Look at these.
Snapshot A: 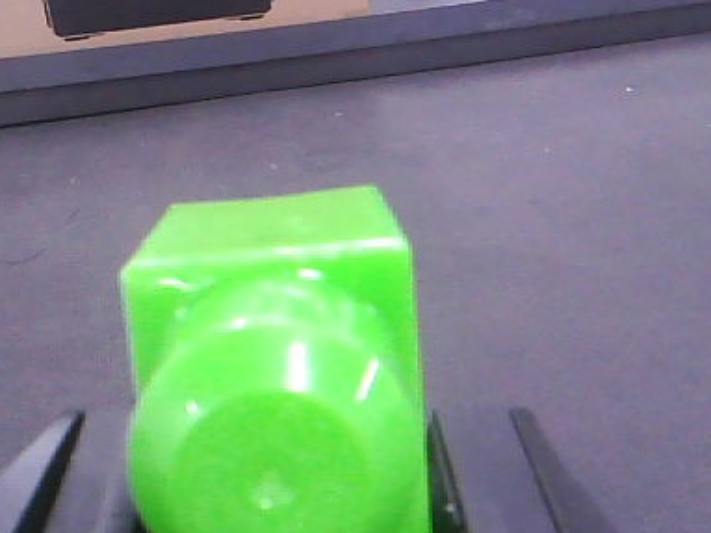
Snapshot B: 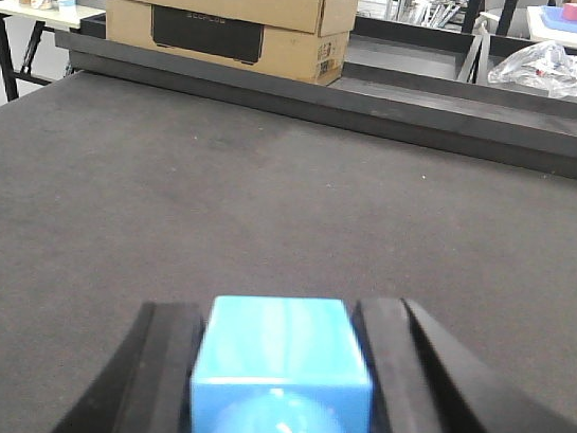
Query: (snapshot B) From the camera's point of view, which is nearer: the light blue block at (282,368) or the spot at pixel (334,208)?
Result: the light blue block at (282,368)
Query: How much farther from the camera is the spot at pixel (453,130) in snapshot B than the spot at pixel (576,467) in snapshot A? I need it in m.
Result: 0.394 m
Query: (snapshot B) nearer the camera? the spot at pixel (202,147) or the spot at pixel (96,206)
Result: the spot at pixel (96,206)
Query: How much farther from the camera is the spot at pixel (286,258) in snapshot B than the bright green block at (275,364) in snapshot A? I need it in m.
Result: 0.600 m
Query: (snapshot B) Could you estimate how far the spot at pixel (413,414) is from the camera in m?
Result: 0.082 m
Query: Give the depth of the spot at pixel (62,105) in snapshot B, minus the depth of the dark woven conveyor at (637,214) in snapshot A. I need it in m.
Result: 0.198 m
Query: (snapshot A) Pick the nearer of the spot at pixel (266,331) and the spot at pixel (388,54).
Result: the spot at pixel (266,331)
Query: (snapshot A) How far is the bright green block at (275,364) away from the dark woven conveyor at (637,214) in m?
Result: 0.779 m
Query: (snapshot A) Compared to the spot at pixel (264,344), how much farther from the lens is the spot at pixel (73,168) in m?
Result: 0.838 m
